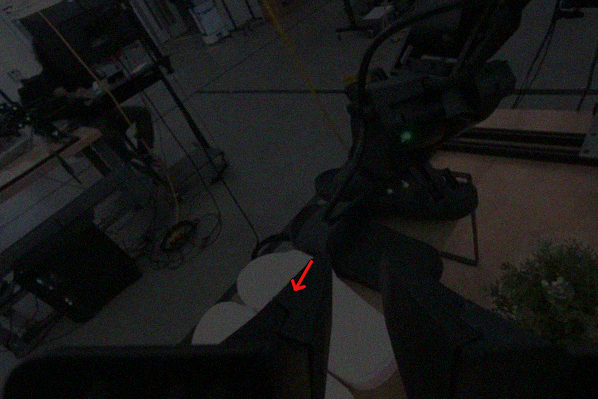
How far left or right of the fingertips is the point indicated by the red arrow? 1.6 centimeters left
